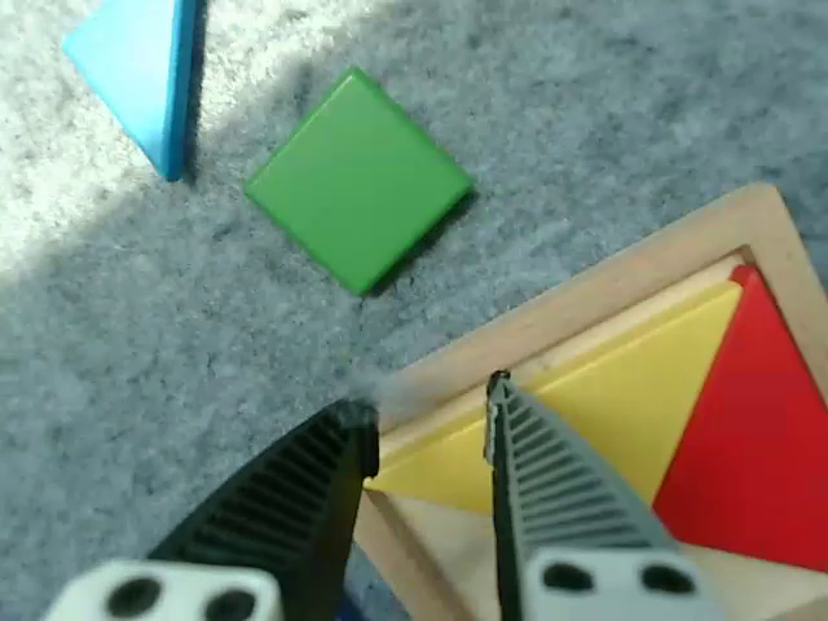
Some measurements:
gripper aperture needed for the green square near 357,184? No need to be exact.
3 centimetres, roughly.
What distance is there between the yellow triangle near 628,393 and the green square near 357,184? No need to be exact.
They're about 7 centimetres apart.
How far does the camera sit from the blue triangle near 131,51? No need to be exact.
I'd say 12 centimetres.
